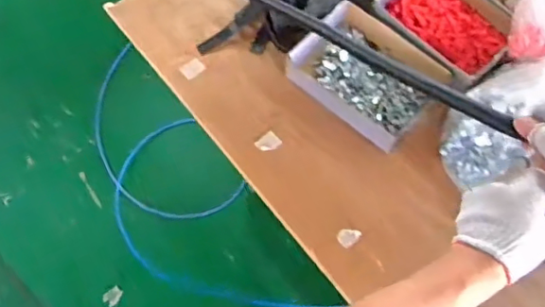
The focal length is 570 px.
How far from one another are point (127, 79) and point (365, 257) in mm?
1156

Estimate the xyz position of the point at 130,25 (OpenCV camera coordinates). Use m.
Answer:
(-0.268, -0.240, 1.075)

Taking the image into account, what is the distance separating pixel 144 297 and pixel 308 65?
88.8 cm

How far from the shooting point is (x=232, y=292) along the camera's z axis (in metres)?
1.605

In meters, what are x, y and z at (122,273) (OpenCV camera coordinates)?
(-0.417, 0.334, 1.585)

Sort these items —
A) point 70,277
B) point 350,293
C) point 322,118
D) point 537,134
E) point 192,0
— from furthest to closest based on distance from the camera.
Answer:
point 70,277 > point 192,0 > point 322,118 > point 350,293 > point 537,134

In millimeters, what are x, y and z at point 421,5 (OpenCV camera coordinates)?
(279, -278, 1065)

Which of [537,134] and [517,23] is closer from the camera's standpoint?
[537,134]

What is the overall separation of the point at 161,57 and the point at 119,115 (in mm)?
794

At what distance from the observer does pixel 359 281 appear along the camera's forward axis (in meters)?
0.899

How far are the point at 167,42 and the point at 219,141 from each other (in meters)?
0.230

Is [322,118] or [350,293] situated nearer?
[350,293]

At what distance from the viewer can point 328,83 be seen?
100.9 cm

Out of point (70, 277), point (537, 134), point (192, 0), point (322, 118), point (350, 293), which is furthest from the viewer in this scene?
point (70, 277)

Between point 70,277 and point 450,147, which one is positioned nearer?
point 450,147

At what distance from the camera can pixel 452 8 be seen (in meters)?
1.052

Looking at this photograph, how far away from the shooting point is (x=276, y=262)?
5.356 feet

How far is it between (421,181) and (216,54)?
0.437 meters

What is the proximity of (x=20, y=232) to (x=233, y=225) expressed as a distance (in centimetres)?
61.0

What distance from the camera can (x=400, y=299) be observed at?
0.538 meters

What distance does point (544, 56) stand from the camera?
0.933m

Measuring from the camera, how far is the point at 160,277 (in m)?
1.583

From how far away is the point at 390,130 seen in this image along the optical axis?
0.971m
